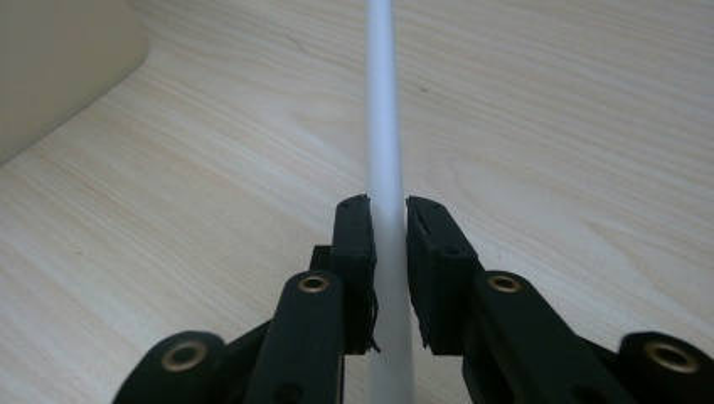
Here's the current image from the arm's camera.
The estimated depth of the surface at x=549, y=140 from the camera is 19.8 centimetres.
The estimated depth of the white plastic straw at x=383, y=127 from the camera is 13.1 centimetres.
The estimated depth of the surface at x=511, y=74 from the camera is 22.5 centimetres.
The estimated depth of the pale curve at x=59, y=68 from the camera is 19.6 centimetres.
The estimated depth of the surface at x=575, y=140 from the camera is 19.8 centimetres.
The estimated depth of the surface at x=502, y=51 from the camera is 23.6 centimetres.
